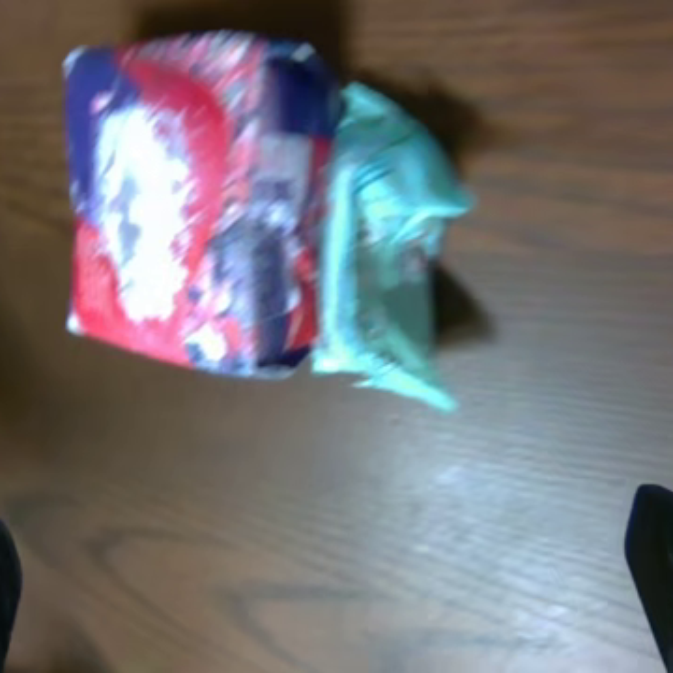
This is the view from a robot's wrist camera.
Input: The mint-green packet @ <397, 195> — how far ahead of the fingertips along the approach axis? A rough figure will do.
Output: The mint-green packet @ <397, 195> is 0.15 metres ahead.
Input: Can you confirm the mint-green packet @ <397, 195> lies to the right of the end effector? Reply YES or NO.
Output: YES.
